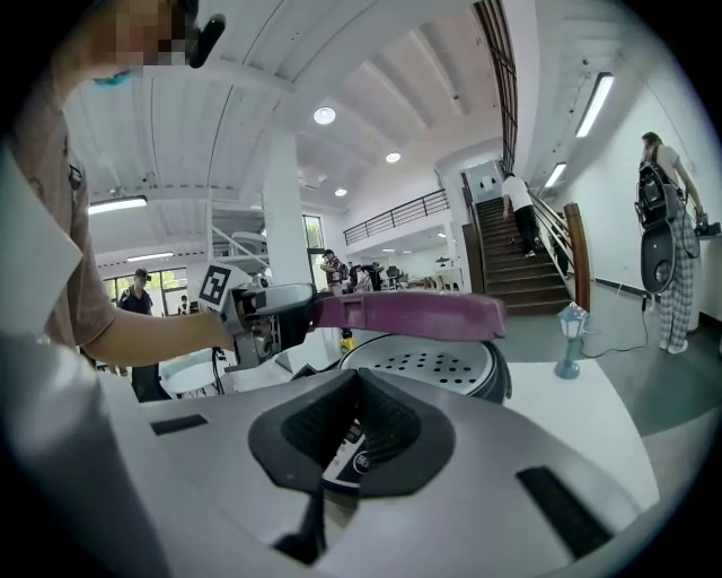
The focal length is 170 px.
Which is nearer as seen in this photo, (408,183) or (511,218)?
(511,218)

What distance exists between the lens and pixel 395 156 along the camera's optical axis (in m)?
5.149

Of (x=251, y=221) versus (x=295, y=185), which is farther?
(x=251, y=221)

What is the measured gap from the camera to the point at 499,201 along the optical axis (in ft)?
13.584

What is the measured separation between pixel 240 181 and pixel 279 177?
1.579 metres

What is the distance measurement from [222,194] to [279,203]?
76.95 inches

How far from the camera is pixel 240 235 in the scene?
1246mm

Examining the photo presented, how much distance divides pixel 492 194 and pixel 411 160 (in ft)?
12.178

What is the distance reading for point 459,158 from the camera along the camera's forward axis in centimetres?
515.4

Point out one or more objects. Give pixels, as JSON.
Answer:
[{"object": "perforated inner plate", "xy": [434, 365]}]

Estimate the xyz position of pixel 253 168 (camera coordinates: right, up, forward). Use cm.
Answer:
(-129.2, 142.0, 161.6)

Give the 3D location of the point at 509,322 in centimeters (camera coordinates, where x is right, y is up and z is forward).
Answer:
(187.1, -45.1, 172.2)

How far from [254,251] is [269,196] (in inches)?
18.98

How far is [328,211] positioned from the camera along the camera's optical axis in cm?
811.7

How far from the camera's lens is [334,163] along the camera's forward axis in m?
6.066

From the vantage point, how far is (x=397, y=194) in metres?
6.760

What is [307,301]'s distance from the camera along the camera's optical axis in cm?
19.1

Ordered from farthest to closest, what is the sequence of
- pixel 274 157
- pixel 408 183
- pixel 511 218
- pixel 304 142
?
1. pixel 408 183
2. pixel 304 142
3. pixel 511 218
4. pixel 274 157
